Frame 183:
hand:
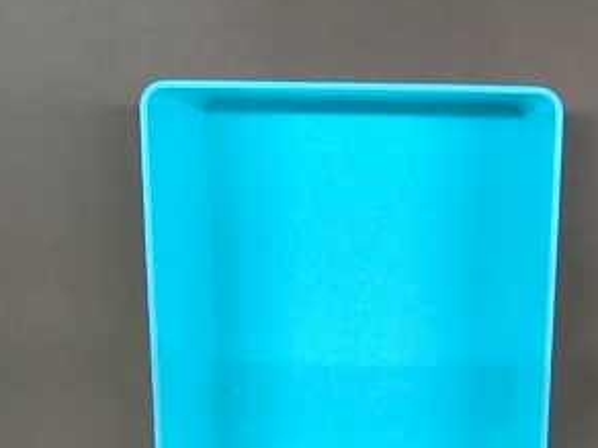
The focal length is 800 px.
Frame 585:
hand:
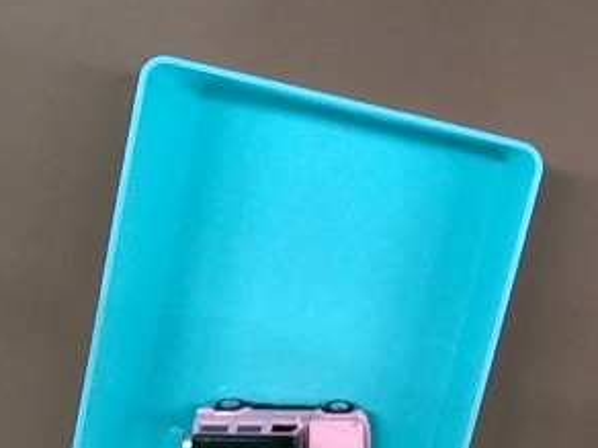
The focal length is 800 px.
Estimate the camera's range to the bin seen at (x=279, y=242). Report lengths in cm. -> 58.1 centimeters
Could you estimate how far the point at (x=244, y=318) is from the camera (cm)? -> 59.4 centimeters
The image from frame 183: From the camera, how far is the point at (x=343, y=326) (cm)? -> 57.4 centimeters
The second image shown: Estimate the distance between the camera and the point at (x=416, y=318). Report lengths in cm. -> 57.3 centimeters
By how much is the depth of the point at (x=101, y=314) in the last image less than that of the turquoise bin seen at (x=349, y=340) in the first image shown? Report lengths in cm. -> 7.5 centimeters
